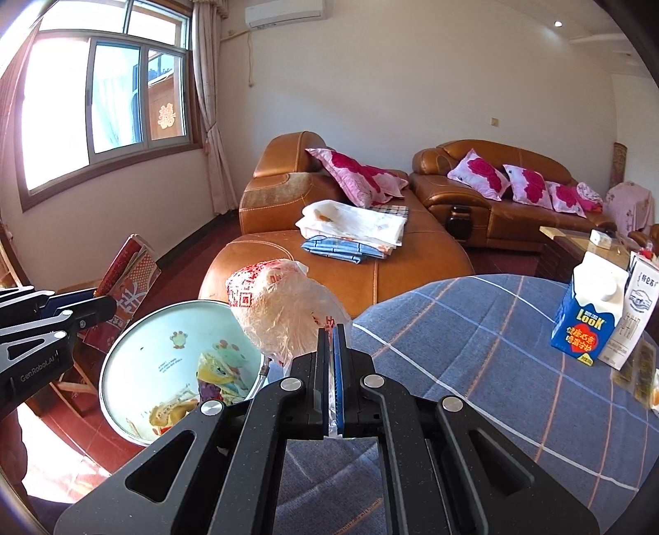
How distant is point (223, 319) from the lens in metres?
0.33

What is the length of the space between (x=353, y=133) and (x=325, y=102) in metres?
0.43

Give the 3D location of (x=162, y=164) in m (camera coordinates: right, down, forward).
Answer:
(-1.294, -0.835, 1.577)

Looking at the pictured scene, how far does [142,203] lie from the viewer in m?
1.43

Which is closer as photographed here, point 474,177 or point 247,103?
point 474,177

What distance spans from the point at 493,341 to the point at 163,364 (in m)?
0.44

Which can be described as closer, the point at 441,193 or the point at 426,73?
the point at 441,193

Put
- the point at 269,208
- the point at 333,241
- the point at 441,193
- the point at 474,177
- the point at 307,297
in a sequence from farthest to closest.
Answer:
1. the point at 474,177
2. the point at 441,193
3. the point at 269,208
4. the point at 333,241
5. the point at 307,297

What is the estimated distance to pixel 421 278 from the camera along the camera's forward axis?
0.77m

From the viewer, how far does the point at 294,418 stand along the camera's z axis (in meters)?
0.07

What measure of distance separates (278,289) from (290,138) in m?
1.57

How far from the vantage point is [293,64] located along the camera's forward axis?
1916 millimetres

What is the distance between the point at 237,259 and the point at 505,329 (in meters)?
0.88

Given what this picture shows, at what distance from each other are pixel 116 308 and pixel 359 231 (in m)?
0.87

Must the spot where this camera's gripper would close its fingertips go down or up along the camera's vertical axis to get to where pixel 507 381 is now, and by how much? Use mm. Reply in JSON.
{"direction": "down", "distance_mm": 67}

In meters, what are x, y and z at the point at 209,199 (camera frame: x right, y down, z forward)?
(-1.178, -0.711, 2.316)

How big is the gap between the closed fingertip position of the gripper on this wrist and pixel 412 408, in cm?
7.1

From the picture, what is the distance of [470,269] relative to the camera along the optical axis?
0.79m

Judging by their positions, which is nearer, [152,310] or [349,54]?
[152,310]

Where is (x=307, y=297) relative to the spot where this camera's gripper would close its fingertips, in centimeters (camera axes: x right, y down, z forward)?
(-1.1, -2.1, 1.3)

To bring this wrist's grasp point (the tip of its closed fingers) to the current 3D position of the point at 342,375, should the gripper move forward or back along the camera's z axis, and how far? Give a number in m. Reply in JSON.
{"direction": "back", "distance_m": 0.044}

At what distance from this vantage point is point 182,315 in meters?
0.32

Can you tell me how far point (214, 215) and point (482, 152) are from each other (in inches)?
107.65

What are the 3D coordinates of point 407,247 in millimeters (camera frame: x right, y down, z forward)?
(301, -81, 899)

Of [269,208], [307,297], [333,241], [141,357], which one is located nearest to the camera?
[307,297]

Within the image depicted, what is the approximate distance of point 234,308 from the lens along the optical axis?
0.466 feet

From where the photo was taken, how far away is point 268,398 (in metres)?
0.07
